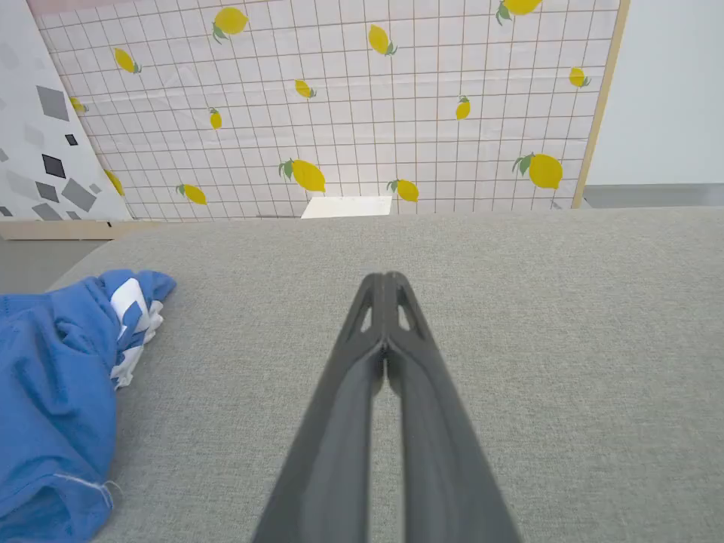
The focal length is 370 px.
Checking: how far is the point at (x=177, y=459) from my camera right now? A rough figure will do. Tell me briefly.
Roughly 23 cm.
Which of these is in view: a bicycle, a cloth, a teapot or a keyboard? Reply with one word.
Cloth
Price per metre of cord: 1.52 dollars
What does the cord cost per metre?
1.52 dollars per metre
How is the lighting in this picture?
Bright and fairly even
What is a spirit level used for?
It is used to check whether a surface is level or upright.
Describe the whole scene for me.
A grey gripper points forward over a mostly empty, grey-beige textured surface. A crumpled blue cloth with some white on it lies at the left. Behind the surface is a white panel with a grid pattern and yellow lemons, with another panel of grey and black diamonds at the far left.
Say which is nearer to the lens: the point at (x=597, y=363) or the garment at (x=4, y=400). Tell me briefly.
Closer: the garment at (x=4, y=400)
